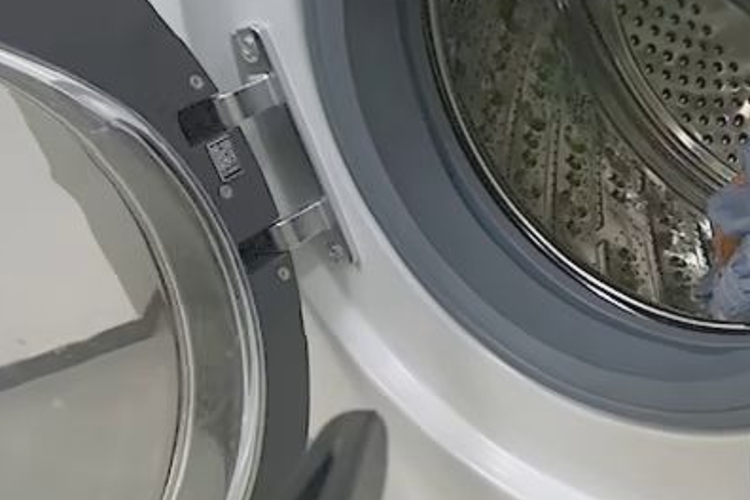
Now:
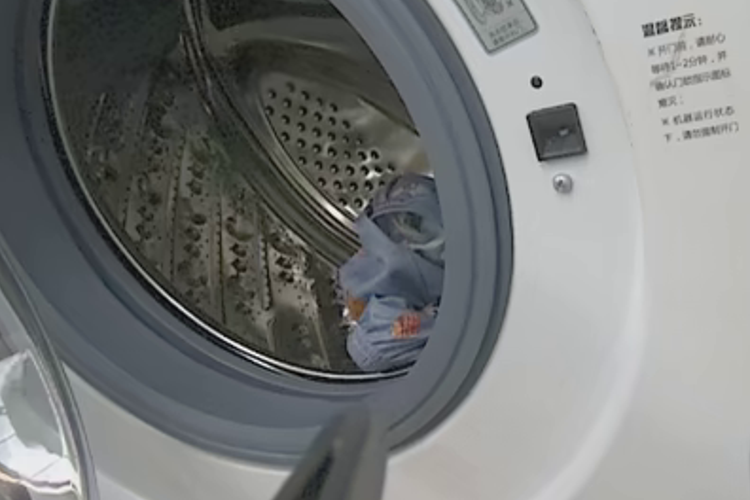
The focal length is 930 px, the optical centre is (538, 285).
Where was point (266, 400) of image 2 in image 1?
[604, 336]
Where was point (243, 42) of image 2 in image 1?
out of view
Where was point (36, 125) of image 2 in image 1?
[410, 4]
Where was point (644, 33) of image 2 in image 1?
out of view
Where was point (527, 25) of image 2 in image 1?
out of view
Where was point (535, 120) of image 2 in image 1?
out of view
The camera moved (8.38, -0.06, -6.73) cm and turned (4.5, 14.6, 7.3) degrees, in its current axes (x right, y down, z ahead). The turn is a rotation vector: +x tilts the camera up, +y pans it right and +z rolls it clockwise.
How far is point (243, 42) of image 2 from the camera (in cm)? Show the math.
Match in image 1: out of view, so can't triangulate
Estimated depth ≈ 74.1 cm
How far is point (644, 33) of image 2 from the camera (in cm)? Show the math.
Match in image 1: out of view, so can't triangulate
Estimated depth ≈ 33.5 cm
